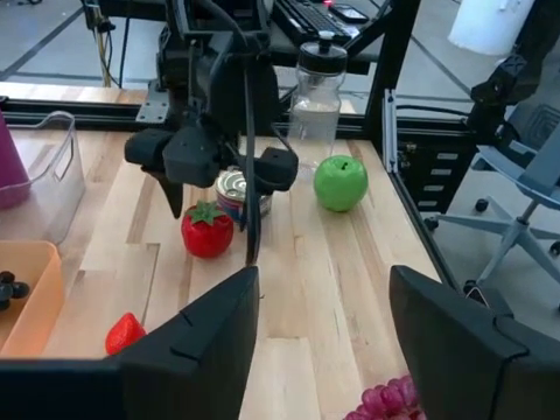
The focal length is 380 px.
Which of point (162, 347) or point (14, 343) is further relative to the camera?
point (14, 343)

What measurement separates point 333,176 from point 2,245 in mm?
397

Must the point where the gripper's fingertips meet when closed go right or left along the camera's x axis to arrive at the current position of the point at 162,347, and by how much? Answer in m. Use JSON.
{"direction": "left", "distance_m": 0.033}

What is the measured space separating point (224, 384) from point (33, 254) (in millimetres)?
412

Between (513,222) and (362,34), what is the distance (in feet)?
4.55

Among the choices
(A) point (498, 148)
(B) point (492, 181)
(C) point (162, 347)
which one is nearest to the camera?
(C) point (162, 347)

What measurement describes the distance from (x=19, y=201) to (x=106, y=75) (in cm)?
75.2

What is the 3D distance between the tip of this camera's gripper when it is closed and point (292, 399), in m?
0.29

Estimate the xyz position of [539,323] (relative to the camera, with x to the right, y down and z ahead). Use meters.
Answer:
(1.054, 0.461, 1.478)

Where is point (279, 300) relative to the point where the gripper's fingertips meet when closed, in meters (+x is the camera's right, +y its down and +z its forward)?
(-0.014, 0.086, 0.332)

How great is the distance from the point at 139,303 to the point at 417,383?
1.282 ft

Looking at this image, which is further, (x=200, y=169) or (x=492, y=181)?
(x=492, y=181)

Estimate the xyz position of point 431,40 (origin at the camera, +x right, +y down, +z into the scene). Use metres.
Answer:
(1.814, -2.035, 4.455)

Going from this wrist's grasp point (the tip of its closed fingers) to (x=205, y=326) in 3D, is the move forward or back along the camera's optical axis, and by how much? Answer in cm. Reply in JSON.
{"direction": "back", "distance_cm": 4.0}

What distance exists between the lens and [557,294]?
1602 mm

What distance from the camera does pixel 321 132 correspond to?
57.6 cm

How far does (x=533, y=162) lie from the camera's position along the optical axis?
128.2cm

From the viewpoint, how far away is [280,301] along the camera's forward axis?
0.44 metres

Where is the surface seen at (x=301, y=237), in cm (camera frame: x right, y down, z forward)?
(3.1, 3.8, 52.5)

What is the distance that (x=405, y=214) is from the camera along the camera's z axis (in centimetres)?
58.3

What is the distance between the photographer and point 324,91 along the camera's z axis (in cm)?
53.1

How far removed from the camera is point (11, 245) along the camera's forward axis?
396mm

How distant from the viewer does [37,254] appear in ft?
1.31

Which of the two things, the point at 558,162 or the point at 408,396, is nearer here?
the point at 408,396

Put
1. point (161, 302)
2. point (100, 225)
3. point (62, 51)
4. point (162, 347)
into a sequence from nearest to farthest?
point (162, 347), point (161, 302), point (100, 225), point (62, 51)

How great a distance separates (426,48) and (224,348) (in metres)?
4.84

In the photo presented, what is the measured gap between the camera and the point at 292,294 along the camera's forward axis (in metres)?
0.45
